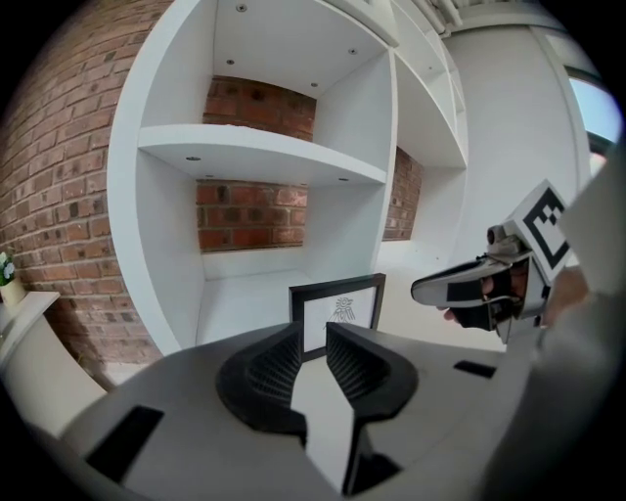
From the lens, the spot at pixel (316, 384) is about 147 mm away.
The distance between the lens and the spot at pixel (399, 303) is 324 mm.
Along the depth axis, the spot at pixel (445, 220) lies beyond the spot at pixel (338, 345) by 510 mm.
